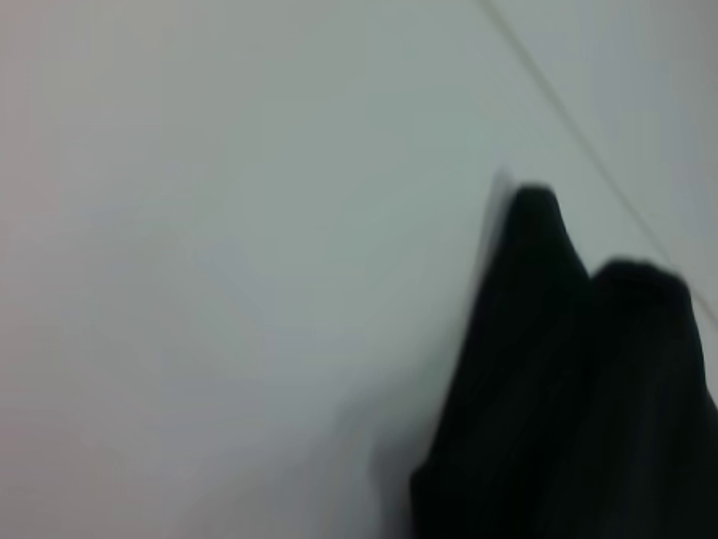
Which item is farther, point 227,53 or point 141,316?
point 227,53

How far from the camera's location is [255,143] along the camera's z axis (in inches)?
8.73

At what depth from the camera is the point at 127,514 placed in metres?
0.167

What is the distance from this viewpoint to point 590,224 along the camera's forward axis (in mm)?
353

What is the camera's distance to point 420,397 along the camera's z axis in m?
0.241

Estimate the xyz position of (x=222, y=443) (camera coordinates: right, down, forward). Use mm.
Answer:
(-26, 34, 187)

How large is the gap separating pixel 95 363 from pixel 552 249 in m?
0.169

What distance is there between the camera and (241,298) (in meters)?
0.203

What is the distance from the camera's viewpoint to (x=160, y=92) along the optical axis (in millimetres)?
202

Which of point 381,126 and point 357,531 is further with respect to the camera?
point 381,126

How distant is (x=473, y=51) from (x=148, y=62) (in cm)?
15.0

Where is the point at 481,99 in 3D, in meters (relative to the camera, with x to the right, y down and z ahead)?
(0.040, -0.056, 0.318)

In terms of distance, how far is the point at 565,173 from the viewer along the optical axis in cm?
35.0

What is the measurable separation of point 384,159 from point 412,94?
1.30 inches

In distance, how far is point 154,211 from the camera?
0.192 meters

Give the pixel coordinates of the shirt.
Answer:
(603,446)

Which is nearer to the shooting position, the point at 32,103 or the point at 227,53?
the point at 32,103

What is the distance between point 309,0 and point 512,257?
0.097 meters
